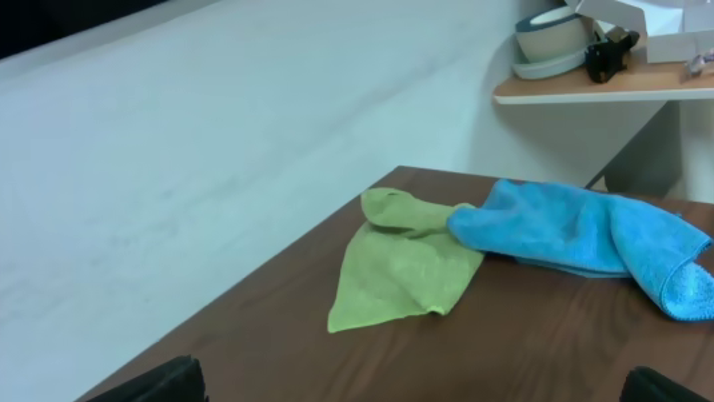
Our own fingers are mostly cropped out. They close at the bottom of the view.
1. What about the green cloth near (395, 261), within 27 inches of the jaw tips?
yes
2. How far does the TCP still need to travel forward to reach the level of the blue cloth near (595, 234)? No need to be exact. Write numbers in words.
thirteen inches
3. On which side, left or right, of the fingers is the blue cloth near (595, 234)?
right
